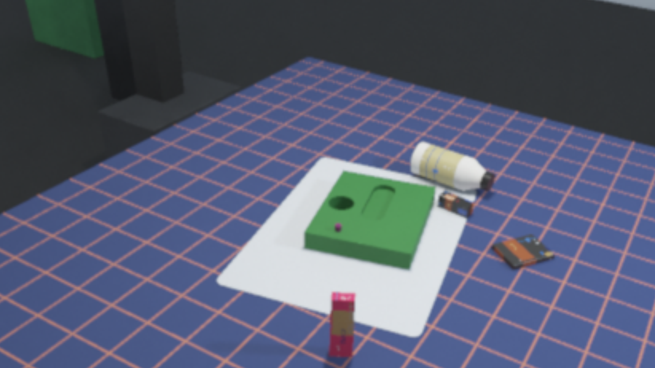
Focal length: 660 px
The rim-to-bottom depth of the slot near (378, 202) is 0.8 centimeters.
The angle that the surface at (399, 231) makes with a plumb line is 90 degrees.
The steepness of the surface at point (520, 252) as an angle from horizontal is 0 degrees.
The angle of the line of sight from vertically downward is 59 degrees.
